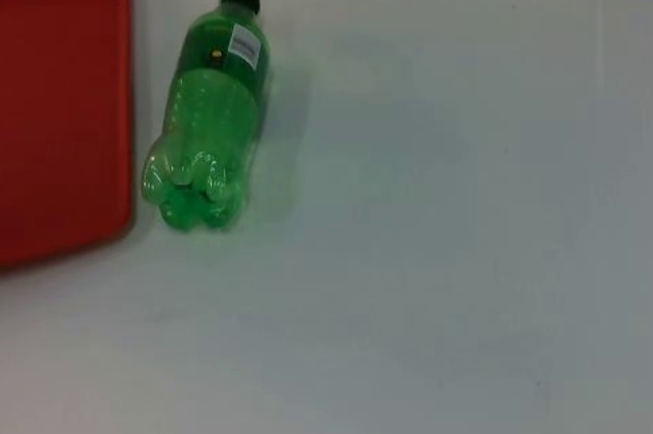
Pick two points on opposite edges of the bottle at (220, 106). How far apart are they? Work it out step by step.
Real size: about 6.1 cm
Edges: (169, 94), (262, 116)
Size in the image = sqrt((262 - 169)^2 + (116 - 94)^2) = 96 px
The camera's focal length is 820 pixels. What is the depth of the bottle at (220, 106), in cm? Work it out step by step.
Depth = focal length * real size / size in the image = 820 * 6.1 / 96 = 52.1 cm
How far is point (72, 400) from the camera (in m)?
0.445
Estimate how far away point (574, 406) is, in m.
0.438
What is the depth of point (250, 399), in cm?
44.4
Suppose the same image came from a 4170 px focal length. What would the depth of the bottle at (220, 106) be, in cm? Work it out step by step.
Depth = focal length * real size / size in the image = 4170 * 6.1 / 96 = 265.0 cm
